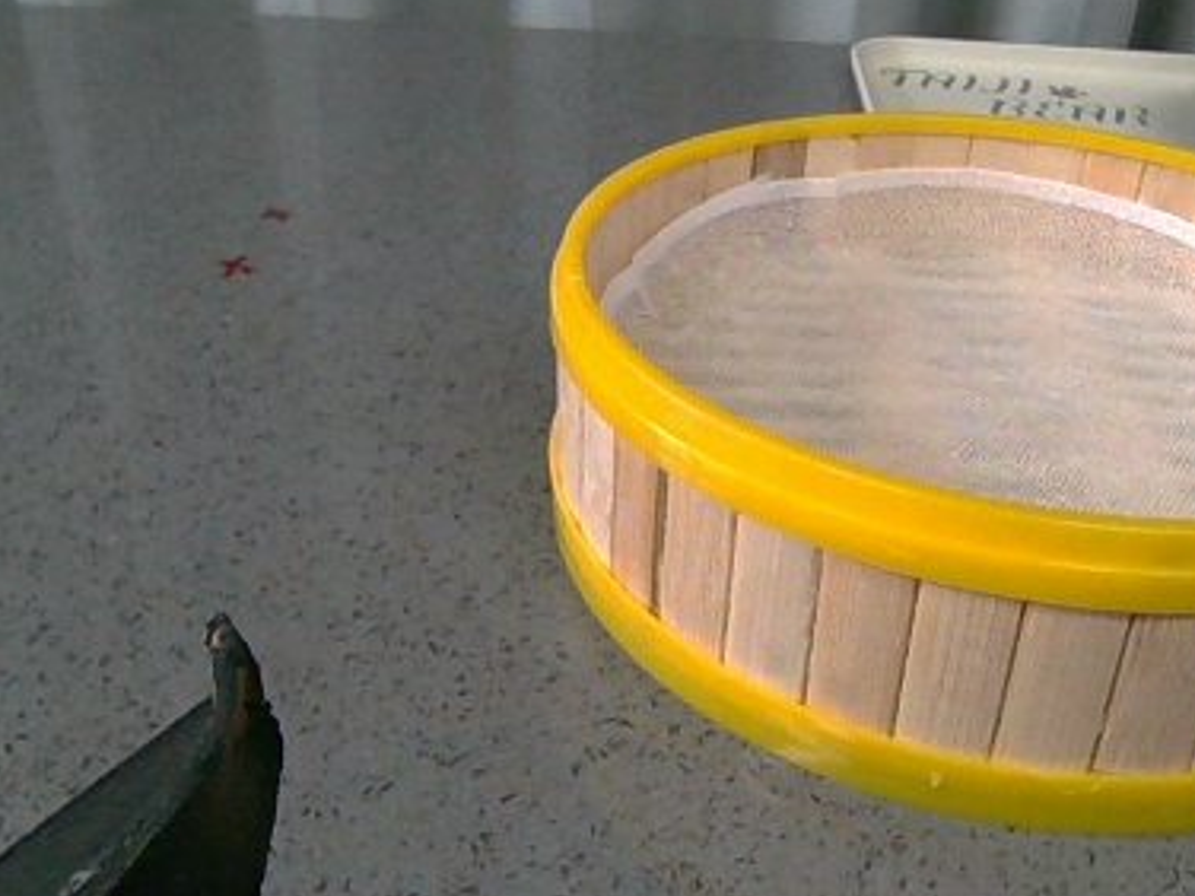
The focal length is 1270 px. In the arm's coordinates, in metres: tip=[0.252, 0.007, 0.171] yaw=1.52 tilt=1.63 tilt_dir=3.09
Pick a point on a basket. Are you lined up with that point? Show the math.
Basket: at (1053, 662)
Where the gripper would land if lowered straight down: below the image
Offset right in the image ≈ 0.056 m
Offset up in the image ≈ 0.096 m
Image right, in the arm's axes = (cos(yaw), sin(yaw)) = (cos(1.52), sin(1.52)) = (0.051, 0.999)
Image up, in the arm's axes = (-sin(yaw), cos(yaw)) = (-0.999, 0.051)
Move = offset right × image right + offset up × image up = 0.056 × (0.051, 0.999) + 0.096 × (-0.999, 0.051) = (-0.093, 0.061) m
Target = tip + move = (0.252, 0.007) + (-0.093, 0.061) = (0.159, 0.068) m
Distance to move = √((-0.093)² + 0.061²) = 0.111 m
Lined up (within 0.02 m)? 0.111 ≥ 0.02, so no
